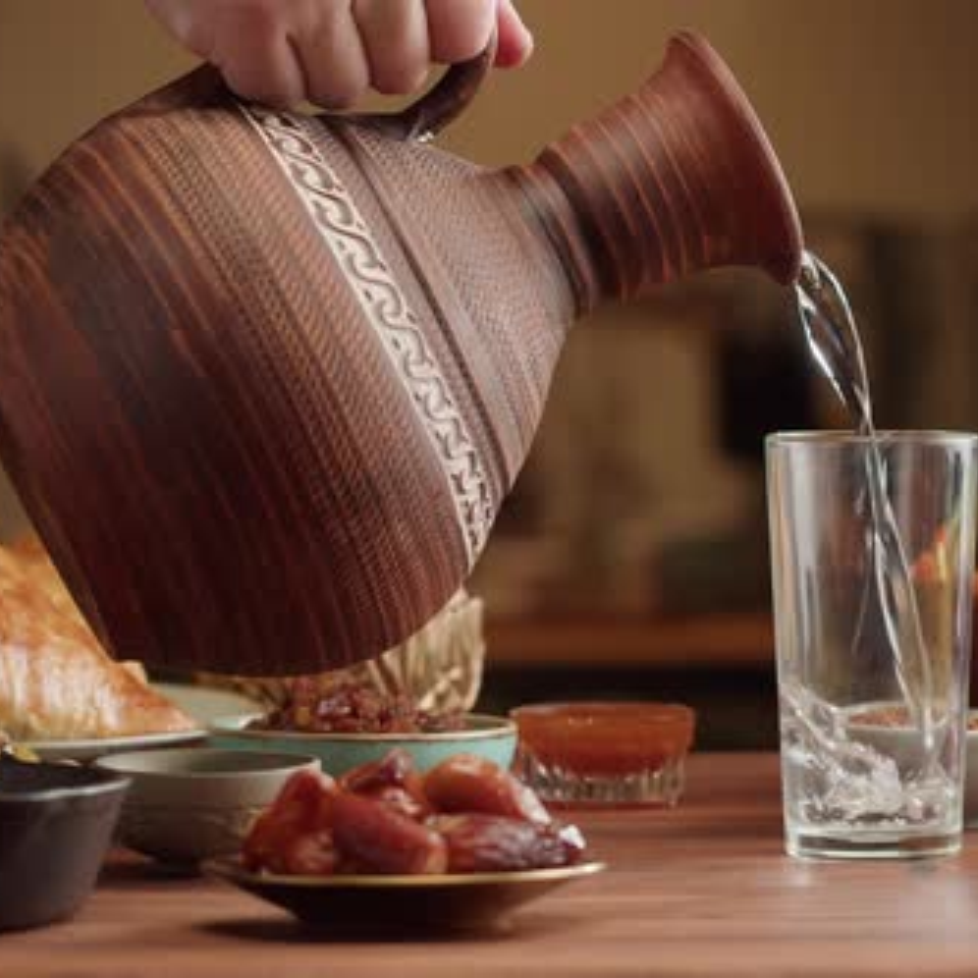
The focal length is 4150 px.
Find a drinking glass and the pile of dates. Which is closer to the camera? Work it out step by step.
Drinking glass: pixel (873, 637), depth ≈ 141.2 cm
Pile of dates: pixel (410, 823), depth ≈ 123.1 cm
Depths: 123.1 < 141.2
Closer to the camera: pile of dates
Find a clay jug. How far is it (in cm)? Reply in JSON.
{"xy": [325, 343], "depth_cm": 124.7}
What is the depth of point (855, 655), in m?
1.412
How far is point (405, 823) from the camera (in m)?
1.229
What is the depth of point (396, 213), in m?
1.278
